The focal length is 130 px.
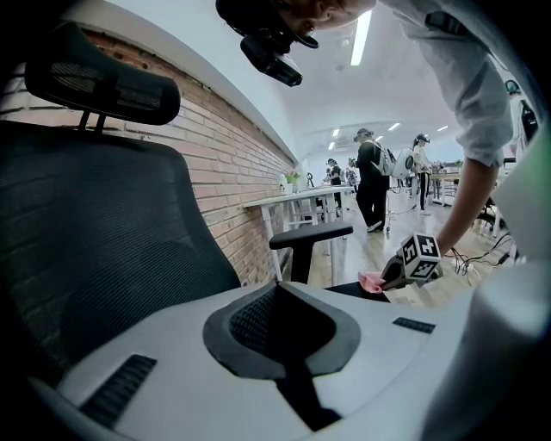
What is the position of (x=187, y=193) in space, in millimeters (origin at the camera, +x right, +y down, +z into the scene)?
(-255, -70, 333)

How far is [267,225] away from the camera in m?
0.773

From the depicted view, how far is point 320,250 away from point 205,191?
1488 mm

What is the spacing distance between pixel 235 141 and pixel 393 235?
213.5 centimetres

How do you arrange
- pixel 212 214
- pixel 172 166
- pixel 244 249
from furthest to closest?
pixel 244 249 > pixel 212 214 > pixel 172 166

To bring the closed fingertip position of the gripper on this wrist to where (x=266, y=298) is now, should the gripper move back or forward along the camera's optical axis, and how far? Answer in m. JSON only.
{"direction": "back", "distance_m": 0.024}

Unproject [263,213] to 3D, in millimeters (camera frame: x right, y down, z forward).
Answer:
(-63, -25, 772)

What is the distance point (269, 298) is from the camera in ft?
0.288

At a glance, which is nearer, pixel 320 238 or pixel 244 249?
pixel 320 238

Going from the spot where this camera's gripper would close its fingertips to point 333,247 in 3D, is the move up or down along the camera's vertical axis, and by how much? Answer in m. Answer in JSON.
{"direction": "down", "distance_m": 0.110}

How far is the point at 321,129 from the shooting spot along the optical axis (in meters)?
3.012

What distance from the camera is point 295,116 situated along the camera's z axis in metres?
2.838

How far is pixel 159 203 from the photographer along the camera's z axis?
24.3 centimetres

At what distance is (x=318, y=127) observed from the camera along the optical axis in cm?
300.5

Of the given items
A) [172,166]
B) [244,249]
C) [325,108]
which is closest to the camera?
[172,166]

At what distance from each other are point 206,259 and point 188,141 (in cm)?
51.0

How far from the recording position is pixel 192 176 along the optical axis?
47.7 centimetres

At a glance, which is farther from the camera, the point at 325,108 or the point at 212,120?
the point at 325,108

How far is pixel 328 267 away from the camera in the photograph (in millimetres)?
1185

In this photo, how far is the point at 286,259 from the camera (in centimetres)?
138.0

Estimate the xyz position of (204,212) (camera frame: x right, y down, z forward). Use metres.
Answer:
(-0.304, -0.022, 0.522)

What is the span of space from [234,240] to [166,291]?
51.0 cm

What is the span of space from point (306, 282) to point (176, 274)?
37.1 cm

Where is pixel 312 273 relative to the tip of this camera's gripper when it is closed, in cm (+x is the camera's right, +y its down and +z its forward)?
(36.4, 48.9, 105.0)

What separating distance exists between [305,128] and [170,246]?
3915 millimetres

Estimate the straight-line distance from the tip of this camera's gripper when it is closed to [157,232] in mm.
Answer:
274
